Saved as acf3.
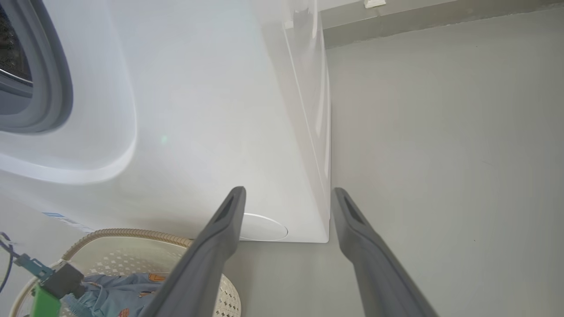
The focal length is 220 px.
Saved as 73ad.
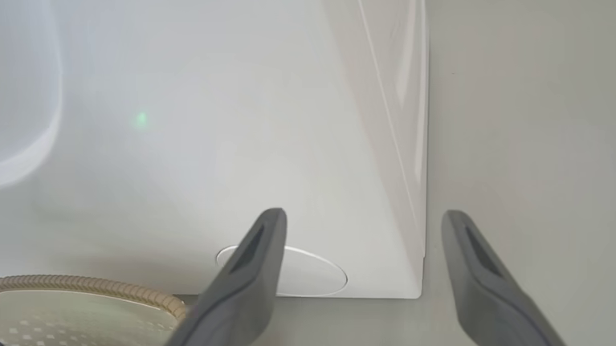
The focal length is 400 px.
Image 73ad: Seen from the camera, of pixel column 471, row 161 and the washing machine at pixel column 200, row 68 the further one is pixel column 471, row 161.
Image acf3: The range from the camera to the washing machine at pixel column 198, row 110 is 16.1 cm.
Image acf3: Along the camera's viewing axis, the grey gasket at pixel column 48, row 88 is 17.6 cm out.
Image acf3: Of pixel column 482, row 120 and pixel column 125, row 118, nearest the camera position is pixel column 125, row 118.
